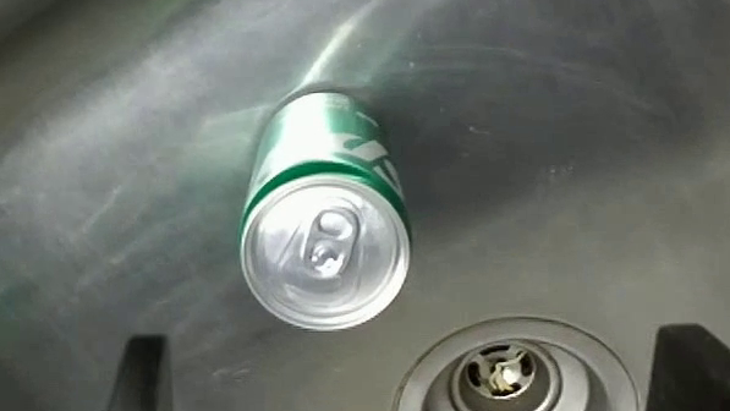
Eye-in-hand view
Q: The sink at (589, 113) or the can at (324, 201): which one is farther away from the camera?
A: sink
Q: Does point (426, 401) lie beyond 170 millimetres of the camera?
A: yes
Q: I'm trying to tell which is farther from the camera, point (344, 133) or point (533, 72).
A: point (533, 72)
